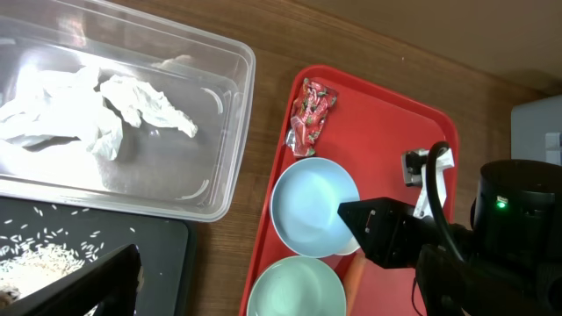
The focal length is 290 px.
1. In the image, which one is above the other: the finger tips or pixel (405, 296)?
the finger tips
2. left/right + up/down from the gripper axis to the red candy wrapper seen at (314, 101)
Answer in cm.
right by 4.7; down by 3.4
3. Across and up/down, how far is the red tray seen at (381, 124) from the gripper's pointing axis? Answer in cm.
right by 15.8; down by 7.7
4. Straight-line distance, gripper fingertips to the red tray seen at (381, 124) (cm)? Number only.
39.9
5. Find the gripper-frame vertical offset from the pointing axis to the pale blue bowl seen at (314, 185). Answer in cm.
down by 13.6
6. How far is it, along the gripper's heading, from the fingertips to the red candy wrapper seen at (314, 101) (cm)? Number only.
33.0
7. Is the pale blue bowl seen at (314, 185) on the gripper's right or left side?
right
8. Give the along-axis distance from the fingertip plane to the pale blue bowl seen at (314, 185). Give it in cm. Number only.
26.9
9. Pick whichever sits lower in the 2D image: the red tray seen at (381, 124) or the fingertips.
the fingertips
